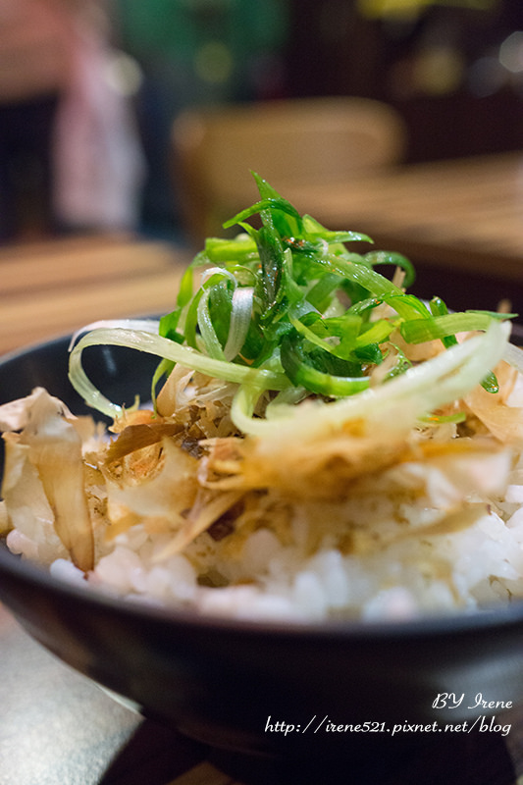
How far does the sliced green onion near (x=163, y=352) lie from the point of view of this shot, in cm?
19.1 cm
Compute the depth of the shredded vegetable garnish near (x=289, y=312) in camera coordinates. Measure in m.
0.192 m
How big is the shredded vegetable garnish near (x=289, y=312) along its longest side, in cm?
8.1 cm
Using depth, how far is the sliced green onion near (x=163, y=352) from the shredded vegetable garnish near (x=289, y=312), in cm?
2.4 cm
